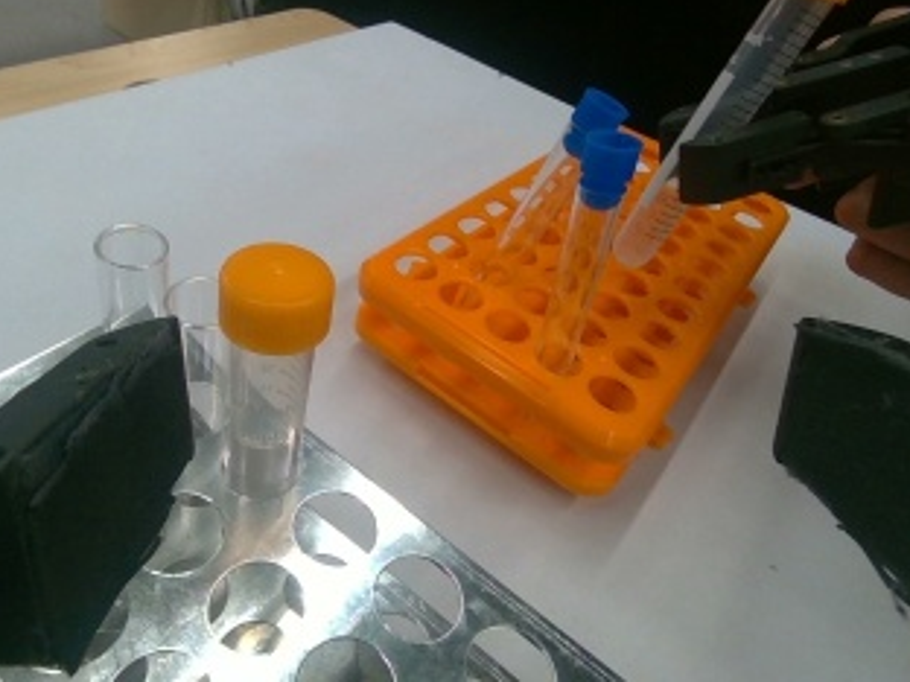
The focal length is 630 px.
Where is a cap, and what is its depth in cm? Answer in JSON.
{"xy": [278, 281], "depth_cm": 11.3}
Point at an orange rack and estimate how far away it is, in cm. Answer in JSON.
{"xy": [450, 324], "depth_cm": 23.2}
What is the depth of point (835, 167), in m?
0.200
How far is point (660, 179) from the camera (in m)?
0.221
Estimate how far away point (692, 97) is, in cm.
99.7
